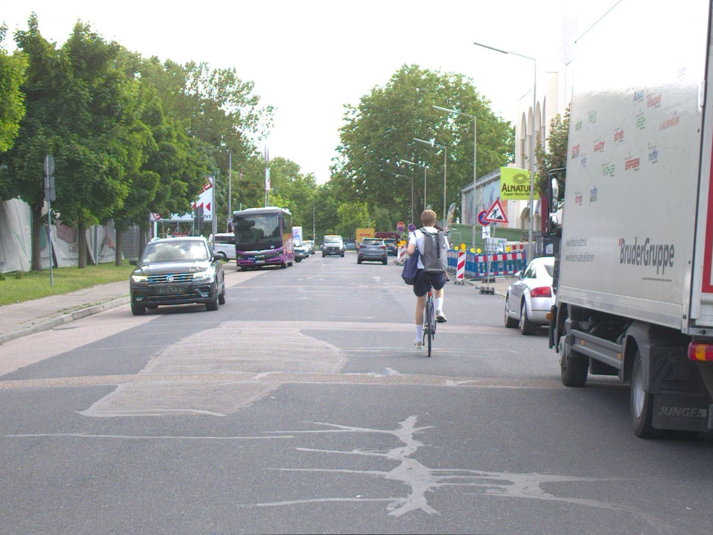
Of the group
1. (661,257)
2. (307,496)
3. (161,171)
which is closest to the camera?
(307,496)

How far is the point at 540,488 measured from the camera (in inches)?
370

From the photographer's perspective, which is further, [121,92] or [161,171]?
[161,171]

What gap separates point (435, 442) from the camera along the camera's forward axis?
443 inches

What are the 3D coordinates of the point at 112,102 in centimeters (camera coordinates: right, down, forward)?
(-870, -585, 5453)

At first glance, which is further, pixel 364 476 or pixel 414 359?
pixel 414 359

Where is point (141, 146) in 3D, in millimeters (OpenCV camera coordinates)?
(-7627, -4283, 54104)

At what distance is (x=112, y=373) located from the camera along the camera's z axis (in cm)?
1703

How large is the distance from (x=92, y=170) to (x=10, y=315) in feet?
71.1

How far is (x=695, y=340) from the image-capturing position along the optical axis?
11.6 meters

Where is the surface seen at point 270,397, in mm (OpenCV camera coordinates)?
(-803, 1205, 14329)

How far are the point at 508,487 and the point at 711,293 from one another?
172cm

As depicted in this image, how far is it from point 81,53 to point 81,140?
2.98 meters

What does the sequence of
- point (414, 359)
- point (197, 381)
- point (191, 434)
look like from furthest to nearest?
point (414, 359)
point (197, 381)
point (191, 434)

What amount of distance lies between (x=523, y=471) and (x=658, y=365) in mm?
1903

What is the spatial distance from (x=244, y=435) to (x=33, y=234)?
48280mm

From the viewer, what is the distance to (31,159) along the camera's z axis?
51.5 metres

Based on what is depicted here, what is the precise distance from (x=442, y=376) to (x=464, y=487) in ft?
23.9

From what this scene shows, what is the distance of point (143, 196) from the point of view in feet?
207

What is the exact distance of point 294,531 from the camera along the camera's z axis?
7819 mm

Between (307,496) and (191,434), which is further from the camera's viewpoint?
(191,434)

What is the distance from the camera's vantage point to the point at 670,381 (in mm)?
11416

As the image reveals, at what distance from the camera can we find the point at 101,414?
1302 centimetres
